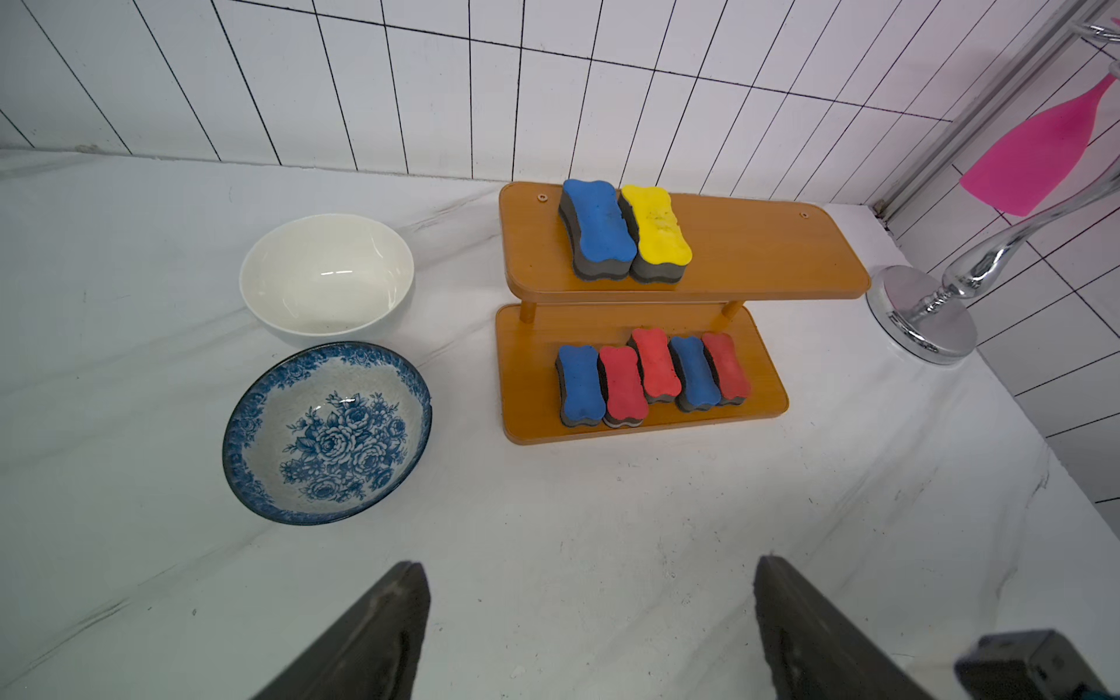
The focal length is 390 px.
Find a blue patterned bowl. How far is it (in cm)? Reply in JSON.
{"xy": [328, 429], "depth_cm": 29.5}
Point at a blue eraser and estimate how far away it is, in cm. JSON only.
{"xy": [697, 397], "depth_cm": 36.2}
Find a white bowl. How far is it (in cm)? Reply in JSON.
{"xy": [328, 270], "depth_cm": 34.6}
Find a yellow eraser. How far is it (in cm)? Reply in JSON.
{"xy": [662, 246], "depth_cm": 25.4}
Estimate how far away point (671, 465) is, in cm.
35.5
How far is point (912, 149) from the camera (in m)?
0.634
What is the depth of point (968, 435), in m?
0.457
